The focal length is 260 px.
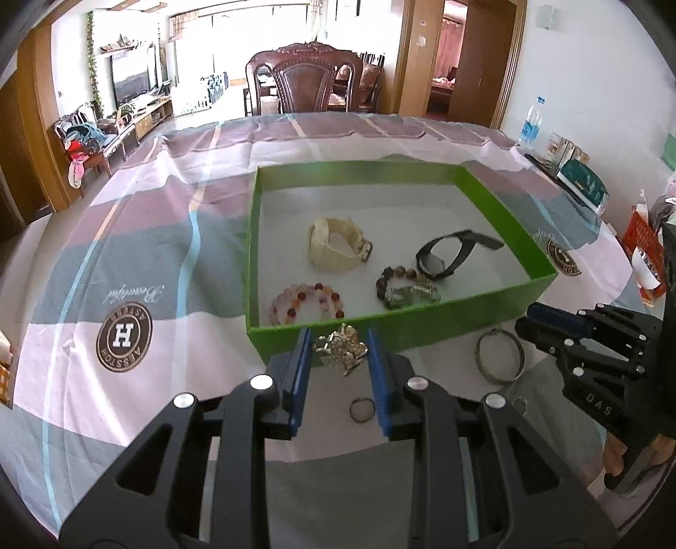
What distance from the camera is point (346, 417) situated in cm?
17.3

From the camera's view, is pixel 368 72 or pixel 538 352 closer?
pixel 538 352

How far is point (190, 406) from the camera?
6.0 centimetres

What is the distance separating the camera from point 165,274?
0.249m

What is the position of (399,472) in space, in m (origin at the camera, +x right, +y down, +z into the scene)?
(0.045, 0.150, 0.143)

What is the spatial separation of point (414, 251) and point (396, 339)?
137 mm

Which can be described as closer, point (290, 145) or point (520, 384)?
point (520, 384)

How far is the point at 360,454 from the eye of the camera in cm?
15.4

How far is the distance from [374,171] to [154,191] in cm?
37.6

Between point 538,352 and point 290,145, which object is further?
point 290,145

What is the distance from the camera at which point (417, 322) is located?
17.0 centimetres

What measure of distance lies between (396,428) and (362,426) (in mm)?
128

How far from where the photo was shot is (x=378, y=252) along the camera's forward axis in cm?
28.7

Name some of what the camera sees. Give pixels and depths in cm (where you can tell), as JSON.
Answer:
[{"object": "gold ornate bracelet", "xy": [340, 351]}, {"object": "small dark ring", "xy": [362, 410]}, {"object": "brown bead bracelet", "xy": [404, 285]}, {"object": "pink bead bracelet", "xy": [306, 302]}, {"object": "cream watch", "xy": [336, 244]}, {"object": "black watch", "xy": [448, 254], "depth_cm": 29.4}]

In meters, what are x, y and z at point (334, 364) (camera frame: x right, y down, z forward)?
(-0.002, 0.046, 0.119)

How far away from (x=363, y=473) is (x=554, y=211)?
1.933 ft

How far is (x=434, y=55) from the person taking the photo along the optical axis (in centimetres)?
154.9

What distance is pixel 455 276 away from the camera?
271 millimetres
